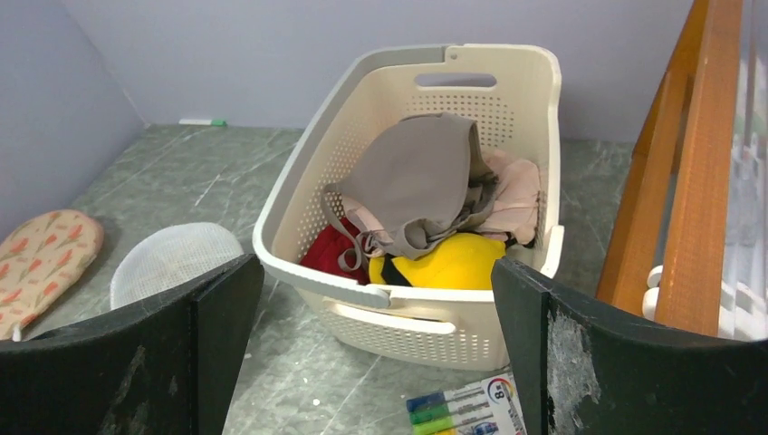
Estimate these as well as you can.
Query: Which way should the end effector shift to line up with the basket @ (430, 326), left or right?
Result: right
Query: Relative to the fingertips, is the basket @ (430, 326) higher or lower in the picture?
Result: lower
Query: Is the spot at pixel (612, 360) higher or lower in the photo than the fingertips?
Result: lower
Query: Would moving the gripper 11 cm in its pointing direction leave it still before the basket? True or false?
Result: false
